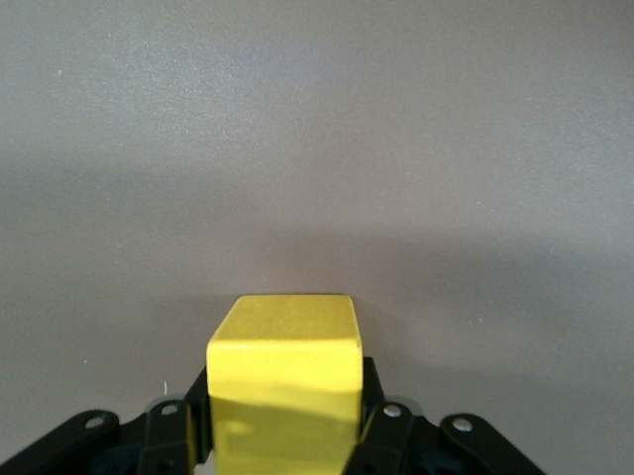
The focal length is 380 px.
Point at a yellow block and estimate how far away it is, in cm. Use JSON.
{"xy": [284, 355], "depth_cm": 12.0}
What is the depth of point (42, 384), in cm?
17.8
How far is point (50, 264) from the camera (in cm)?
16.8
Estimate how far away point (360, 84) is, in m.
0.150
